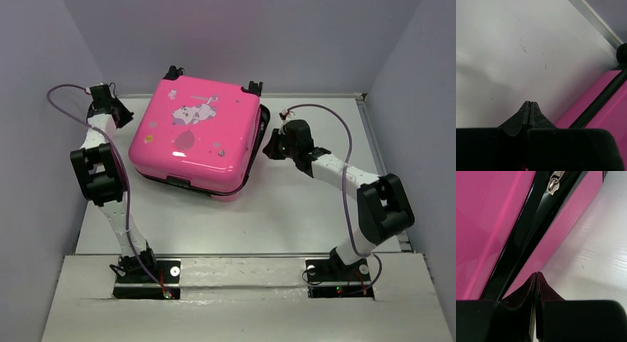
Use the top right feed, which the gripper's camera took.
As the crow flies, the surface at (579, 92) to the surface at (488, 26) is 21 cm.
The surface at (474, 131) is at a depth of 3 cm.
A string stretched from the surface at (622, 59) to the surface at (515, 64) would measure 24 cm.
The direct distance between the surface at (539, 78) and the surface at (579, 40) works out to 12 cm.
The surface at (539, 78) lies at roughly 25 cm from the camera.
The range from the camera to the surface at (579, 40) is 28 cm.
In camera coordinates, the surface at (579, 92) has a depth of 30 cm.
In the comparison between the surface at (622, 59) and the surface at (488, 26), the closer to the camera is the surface at (488, 26).
